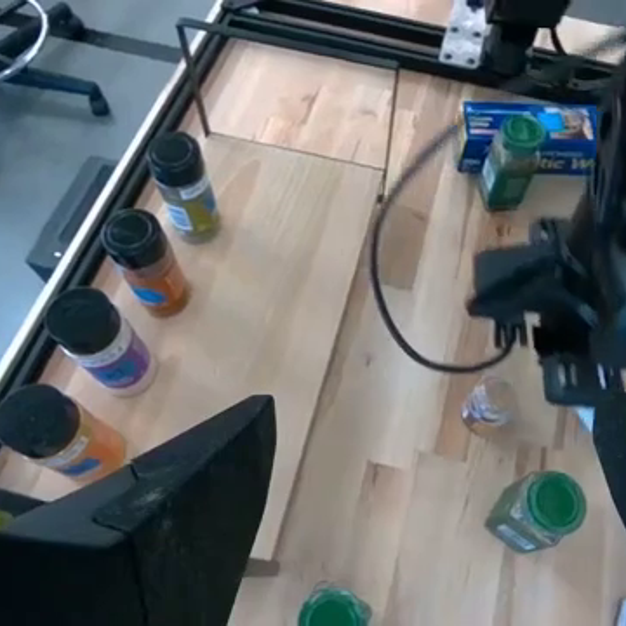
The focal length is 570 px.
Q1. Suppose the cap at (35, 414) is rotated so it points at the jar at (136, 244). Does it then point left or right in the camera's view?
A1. Right

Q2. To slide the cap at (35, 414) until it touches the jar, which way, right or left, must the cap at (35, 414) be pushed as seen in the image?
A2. Right

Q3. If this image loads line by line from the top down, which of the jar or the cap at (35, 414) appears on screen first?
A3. The jar

